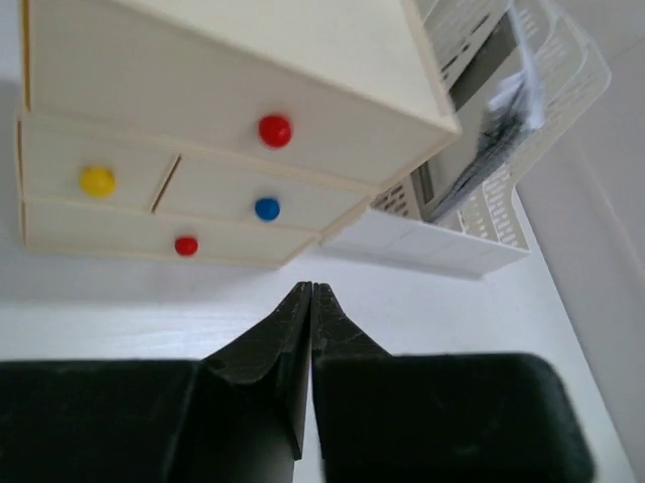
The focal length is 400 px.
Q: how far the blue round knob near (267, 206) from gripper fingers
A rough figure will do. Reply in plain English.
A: Approximately 15 cm.
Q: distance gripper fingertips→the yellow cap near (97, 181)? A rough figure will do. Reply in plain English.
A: approx 16 cm
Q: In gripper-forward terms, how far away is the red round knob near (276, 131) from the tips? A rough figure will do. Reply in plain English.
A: Around 10 cm to go.
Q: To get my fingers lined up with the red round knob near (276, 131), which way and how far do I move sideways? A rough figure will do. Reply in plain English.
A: Around 2 cm left.
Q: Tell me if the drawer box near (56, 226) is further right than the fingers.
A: No.
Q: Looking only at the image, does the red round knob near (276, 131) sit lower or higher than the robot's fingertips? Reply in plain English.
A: In the image, the red round knob near (276, 131) appears higher than the robot's fingertips.
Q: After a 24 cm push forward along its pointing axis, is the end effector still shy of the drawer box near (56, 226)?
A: No.
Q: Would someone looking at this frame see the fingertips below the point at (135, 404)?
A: No.
